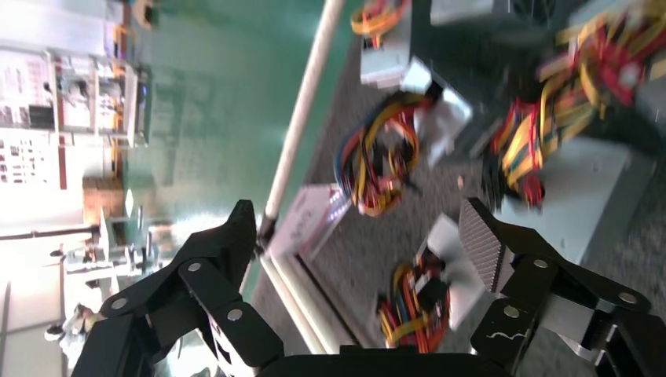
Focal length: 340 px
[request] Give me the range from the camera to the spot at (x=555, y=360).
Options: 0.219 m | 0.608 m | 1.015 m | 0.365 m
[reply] 0.365 m
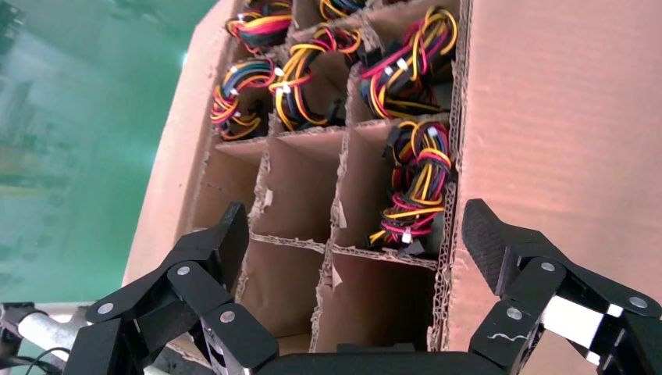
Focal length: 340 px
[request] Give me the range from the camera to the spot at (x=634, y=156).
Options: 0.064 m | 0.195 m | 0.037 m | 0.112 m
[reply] 0.195 m
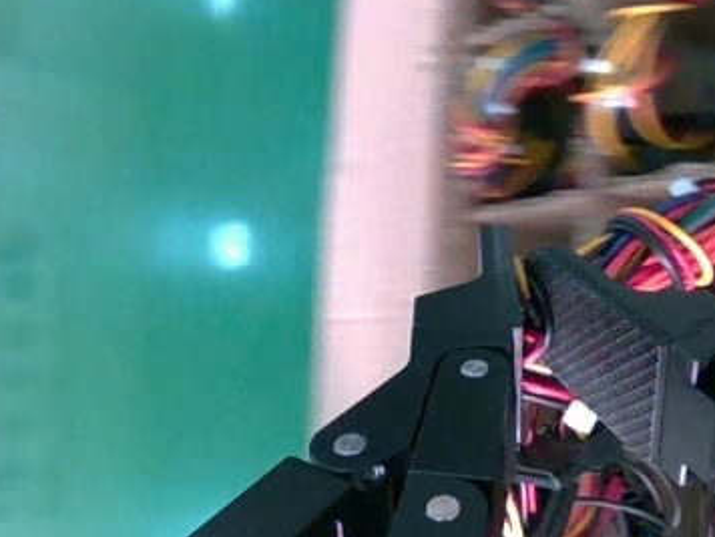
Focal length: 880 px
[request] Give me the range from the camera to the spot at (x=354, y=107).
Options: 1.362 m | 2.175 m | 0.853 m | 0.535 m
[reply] 0.535 m
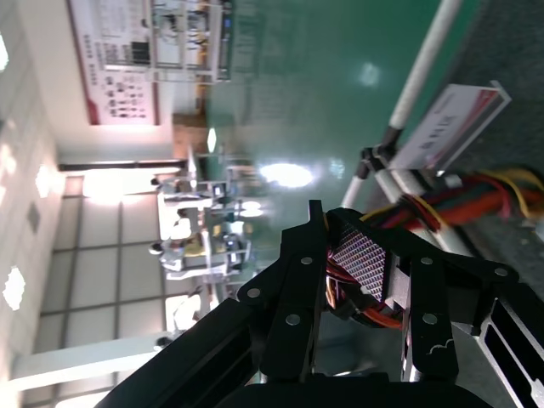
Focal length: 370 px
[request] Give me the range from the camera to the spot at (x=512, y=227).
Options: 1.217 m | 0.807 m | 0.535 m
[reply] 0.535 m
